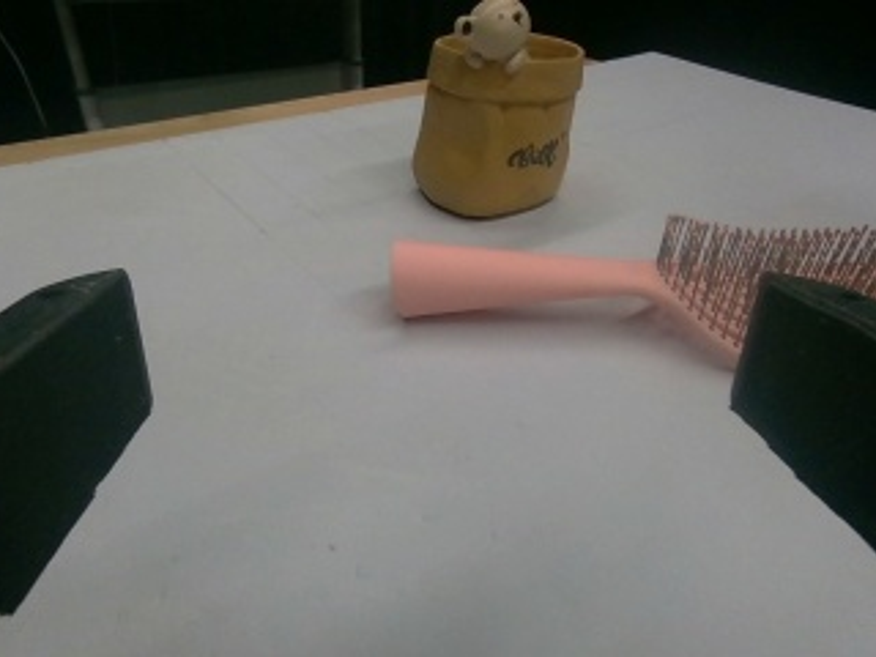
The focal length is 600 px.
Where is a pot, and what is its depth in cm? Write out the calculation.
Location: (499, 130)
Endpoints: (425, 96), (570, 124)
Size in pixels = sqrt((570 - 425)^2 + (124 - 96)^2) = 148 px
Real size ≈ 7.4 cm
Distance = focal length * real size / size in pixels = 600 * 7.4 / 148 = 30.0 cm
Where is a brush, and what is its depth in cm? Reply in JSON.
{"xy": [543, 277], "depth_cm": 23.1}
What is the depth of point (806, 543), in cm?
16.2
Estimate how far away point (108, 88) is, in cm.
149.7
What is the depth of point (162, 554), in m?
0.152
